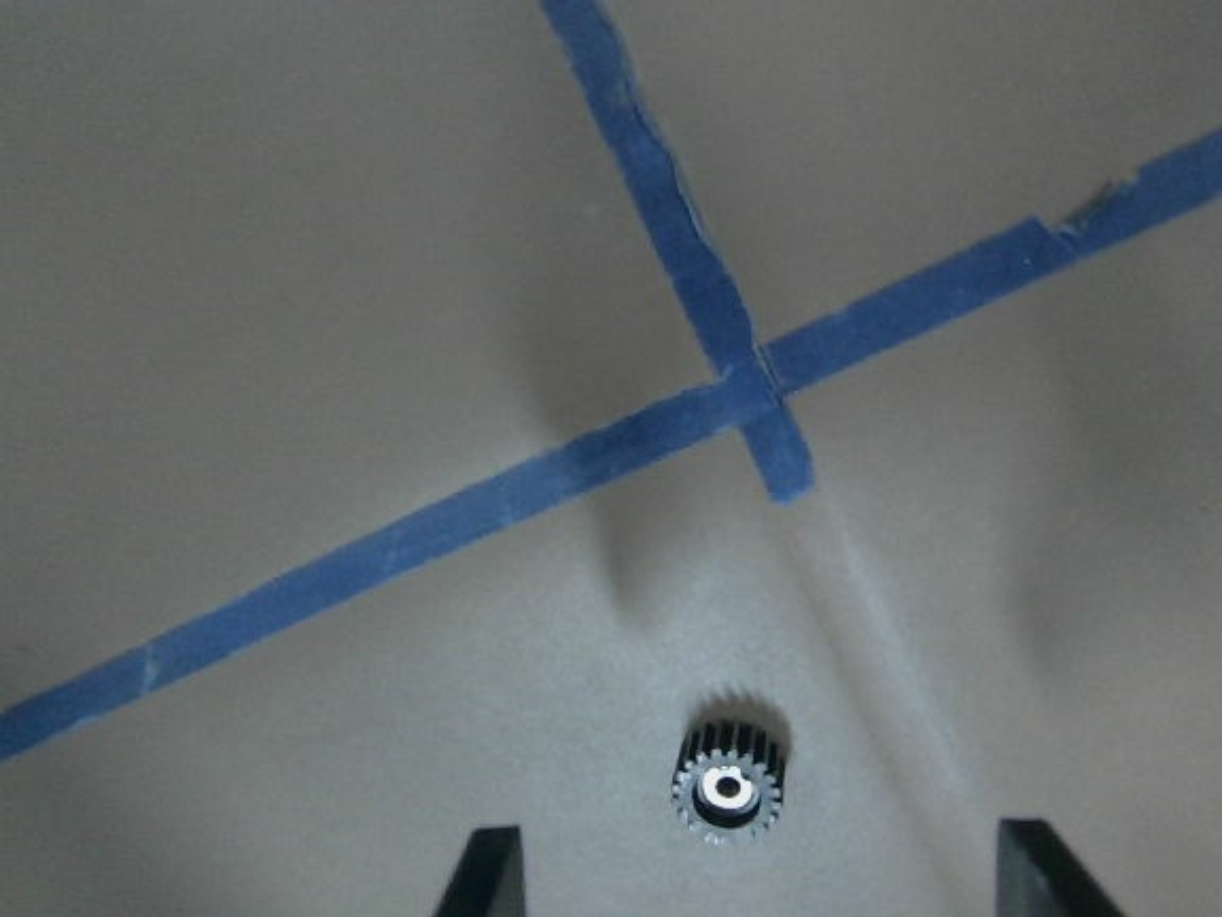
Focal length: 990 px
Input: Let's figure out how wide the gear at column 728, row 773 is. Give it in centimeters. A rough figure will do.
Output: Probably around 2 cm.
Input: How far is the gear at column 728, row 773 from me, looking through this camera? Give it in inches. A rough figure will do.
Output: It's roughly 8 in from the lens.
